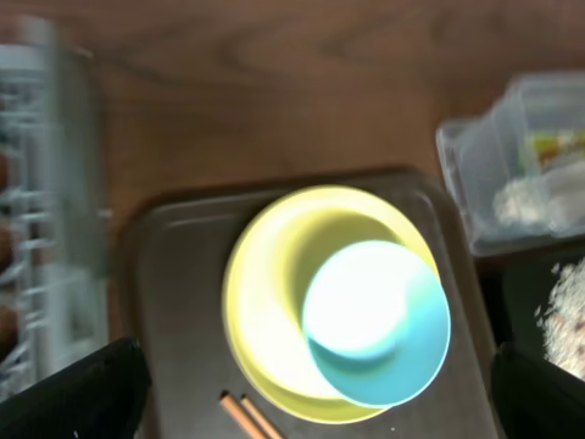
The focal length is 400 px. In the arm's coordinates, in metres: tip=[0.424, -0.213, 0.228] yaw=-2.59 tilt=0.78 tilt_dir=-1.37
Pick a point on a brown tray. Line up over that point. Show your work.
Brown tray: at (179, 238)
Spot straight below the gripper: (221, 336)
Offset right in the picture ~ -0.037 m
Offset up in the picture ~ 0.073 m
Picture right, in the arm's axes = (cos(yaw), sin(yaw)) = (cos(-2.59), sin(-2.59)) = (-0.852, -0.524)
Picture up, in the arm's axes = (-sin(yaw), cos(yaw)) = (0.524, -0.852)
Move = offset right * picture right + offset up * picture up = -0.037 * (-0.852, -0.524) + 0.073 * (0.524, -0.852) = (0.070, -0.043) m
Goal = tip + move = (0.424, -0.213) + (0.070, -0.043) = (0.494, -0.256) m
Distance to move = sqrt(0.070**2 + (-0.043)**2) = 0.082 m
Lined up before moving (within 0.02 m)? 0.082 >= 0.02, so no
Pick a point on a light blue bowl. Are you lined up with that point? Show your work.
Light blue bowl: at (374, 305)
Spot straight below the gripper: (221, 336)
Offset right in the picture ~ 0.128 m
Offset up in the picture ~ 0.026 m
Picture right, in the arm's axes = (cos(yaw), sin(yaw)) = (cos(-2.59), sin(-2.59)) = (-0.852, -0.524)
Picture up, in the arm's axes = (-sin(yaw), cos(yaw)) = (0.524, -0.852)
Move = offset right * picture right + offset up * picture up = 0.128 * (-0.852, -0.524) + 0.026 * (0.524, -0.852) = (-0.095, -0.089) m
Goal = tip + move = (0.424, -0.213) + (-0.095, -0.089) = (0.329, -0.302) m
Distance to move = sqrt((-0.095)**2 + (-0.089)**2) = 0.130 m
Lined up (within 0.02 m)? 0.130 >= 0.02, so no
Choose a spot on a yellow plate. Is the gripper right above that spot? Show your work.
Yellow plate: at (323, 218)
Spot straight below the gripper: (221, 336)
Offset right in the picture ~ 0.079 m
Offset up in the picture ~ 0.098 m
Picture right, in the arm's axes = (cos(yaw), sin(yaw)) = (cos(-2.59), sin(-2.59)) = (-0.852, -0.524)
Picture up, in the arm's axes = (-sin(yaw), cos(yaw)) = (0.524, -0.852)
Move = offset right * picture right + offset up * picture up = 0.079 * (-0.852, -0.524) + 0.098 * (0.524, -0.852) = (-0.016, -0.125) m
Goal = tip + move = (0.424, -0.213) + (-0.016, -0.125) = (0.408, -0.338) m
Distance to move = sqrt((-0.016)**2 + (-0.125)**2) = 0.126 m
Lined up (within 0.02 m)? 0.126 >= 0.02, so no
